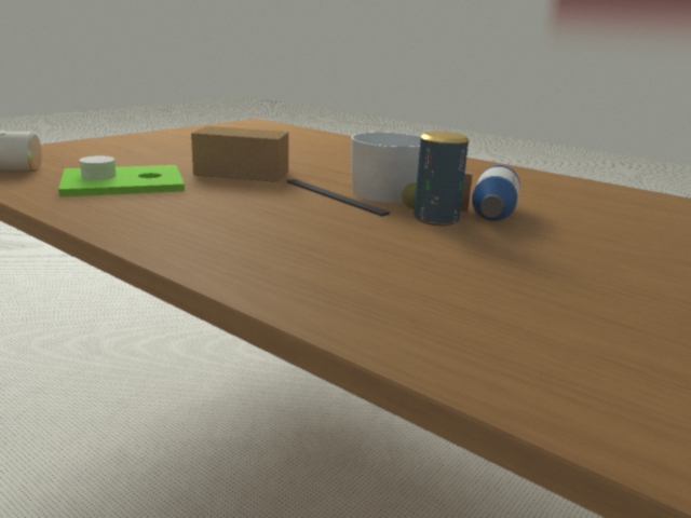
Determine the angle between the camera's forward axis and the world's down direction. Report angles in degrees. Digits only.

69

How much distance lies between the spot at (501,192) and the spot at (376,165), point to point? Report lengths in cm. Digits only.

19.5

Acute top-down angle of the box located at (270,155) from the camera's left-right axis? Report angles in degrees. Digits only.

8

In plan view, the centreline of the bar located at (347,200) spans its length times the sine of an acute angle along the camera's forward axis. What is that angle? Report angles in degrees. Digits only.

48

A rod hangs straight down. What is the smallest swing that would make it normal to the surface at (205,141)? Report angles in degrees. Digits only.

90

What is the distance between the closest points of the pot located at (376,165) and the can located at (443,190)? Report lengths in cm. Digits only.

5.3

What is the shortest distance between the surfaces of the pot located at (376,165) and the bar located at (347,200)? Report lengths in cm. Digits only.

2.6

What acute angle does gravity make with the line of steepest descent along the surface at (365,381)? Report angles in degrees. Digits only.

0

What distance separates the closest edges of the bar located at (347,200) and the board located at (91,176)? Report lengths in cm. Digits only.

17.2

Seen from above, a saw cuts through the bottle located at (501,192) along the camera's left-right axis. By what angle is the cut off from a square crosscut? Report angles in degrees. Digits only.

17

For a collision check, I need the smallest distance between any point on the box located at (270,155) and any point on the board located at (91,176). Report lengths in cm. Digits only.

2.4

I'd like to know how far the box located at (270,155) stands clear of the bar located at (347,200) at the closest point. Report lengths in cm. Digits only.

1.5

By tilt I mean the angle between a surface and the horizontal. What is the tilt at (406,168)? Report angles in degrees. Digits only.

87

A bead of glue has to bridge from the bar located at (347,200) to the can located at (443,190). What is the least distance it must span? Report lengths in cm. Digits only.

3.5

